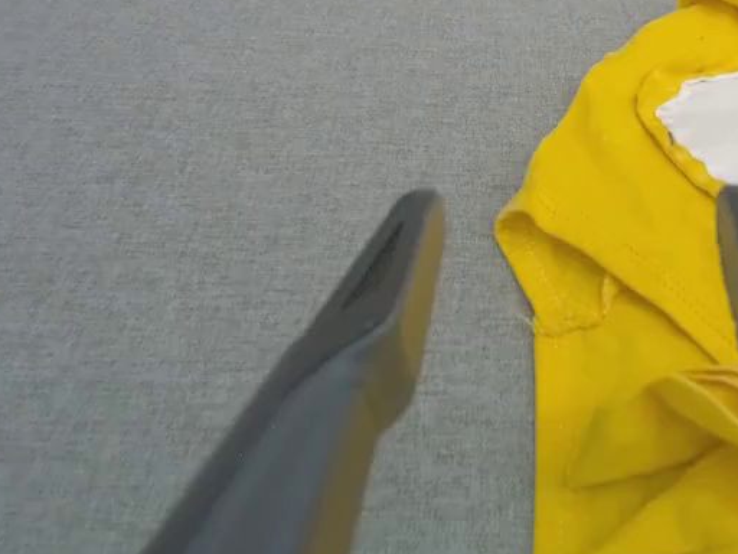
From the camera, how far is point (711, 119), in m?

0.230 metres.

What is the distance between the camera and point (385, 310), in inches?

3.4 inches.

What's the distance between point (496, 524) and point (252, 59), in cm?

19.2 centimetres.

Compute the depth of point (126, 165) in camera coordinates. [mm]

248 millimetres.

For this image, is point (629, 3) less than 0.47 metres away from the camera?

Yep.

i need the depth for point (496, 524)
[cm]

16.7 centimetres.

